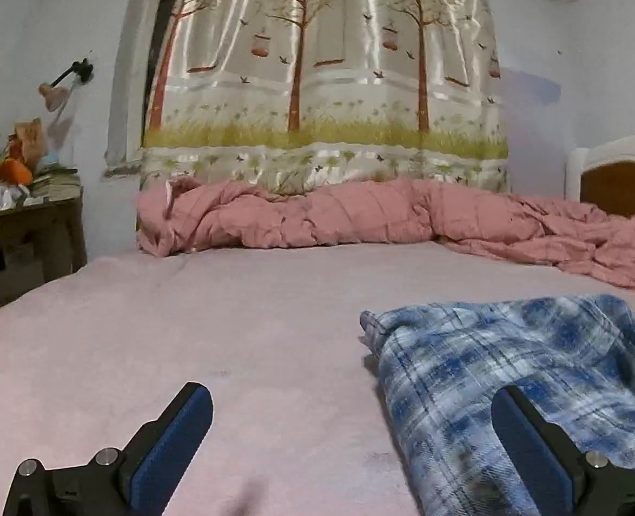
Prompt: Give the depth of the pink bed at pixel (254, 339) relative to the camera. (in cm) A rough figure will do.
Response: approx. 39 cm

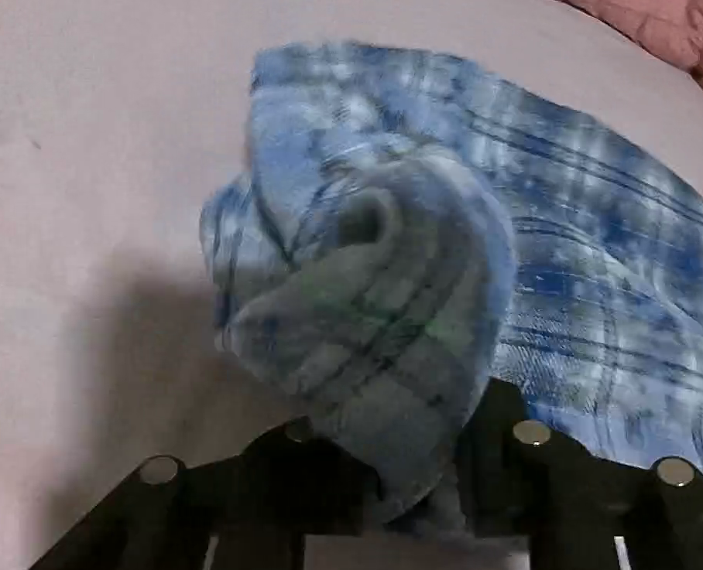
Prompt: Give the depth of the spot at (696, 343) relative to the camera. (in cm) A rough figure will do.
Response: approx. 16 cm

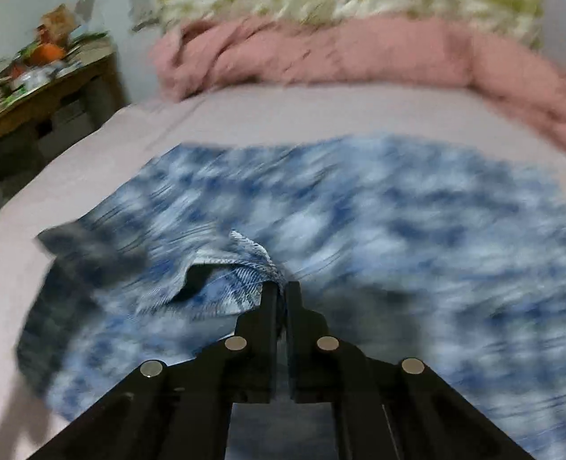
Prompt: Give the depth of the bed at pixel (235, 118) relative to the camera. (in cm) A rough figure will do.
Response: approx. 51 cm

